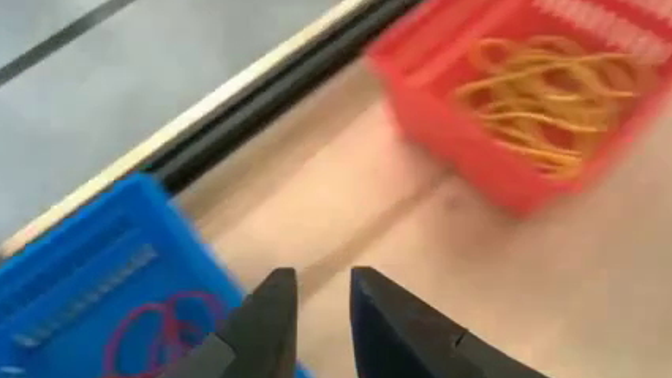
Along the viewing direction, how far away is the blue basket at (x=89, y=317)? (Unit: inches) Close to 9.5 inches.
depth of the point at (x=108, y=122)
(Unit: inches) I'd estimate 56.1 inches.
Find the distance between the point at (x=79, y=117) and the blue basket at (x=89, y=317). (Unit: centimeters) Roughly 137.7 centimeters in a straight line.
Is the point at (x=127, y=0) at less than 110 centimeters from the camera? no
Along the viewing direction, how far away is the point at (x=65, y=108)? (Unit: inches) About 57.3 inches.
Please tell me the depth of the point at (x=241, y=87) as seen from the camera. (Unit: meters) Its depth is about 0.297 meters.
